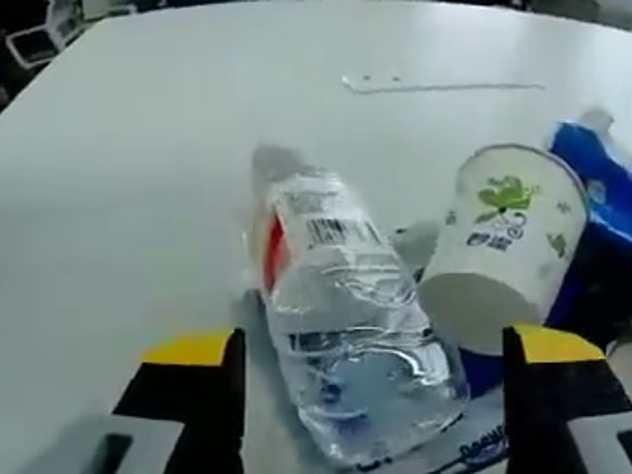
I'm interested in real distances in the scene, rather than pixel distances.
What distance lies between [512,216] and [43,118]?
46.8 centimetres

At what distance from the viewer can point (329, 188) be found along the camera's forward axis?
0.568 feet

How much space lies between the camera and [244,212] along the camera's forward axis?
253 millimetres

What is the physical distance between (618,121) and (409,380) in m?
0.462

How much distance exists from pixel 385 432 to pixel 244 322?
0.297 ft

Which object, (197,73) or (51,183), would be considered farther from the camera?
(197,73)

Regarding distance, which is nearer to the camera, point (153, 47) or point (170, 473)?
point (170, 473)

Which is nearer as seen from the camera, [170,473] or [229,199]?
[170,473]

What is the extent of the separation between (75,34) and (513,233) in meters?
2.859

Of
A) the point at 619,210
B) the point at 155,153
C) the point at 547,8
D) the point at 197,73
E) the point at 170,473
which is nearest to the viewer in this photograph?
the point at 170,473

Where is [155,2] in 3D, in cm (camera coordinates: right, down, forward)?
(-112.4, -147.9, 211.5)

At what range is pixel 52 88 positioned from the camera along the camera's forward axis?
1.404ft

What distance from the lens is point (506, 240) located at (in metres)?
0.134

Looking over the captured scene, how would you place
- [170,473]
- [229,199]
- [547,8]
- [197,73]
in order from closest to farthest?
[170,473] < [229,199] < [197,73] < [547,8]

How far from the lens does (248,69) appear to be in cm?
44.9

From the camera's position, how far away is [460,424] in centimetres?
14.2

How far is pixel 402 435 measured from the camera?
0.128 meters

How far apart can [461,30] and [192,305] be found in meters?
0.724

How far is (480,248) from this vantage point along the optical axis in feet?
0.439

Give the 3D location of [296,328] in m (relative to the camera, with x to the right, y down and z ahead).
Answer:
(-0.007, 0.033, 0.140)

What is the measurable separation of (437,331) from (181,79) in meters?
0.419

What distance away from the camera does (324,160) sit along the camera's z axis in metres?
0.299

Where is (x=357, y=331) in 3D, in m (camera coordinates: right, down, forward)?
(0.014, 0.033, 0.132)
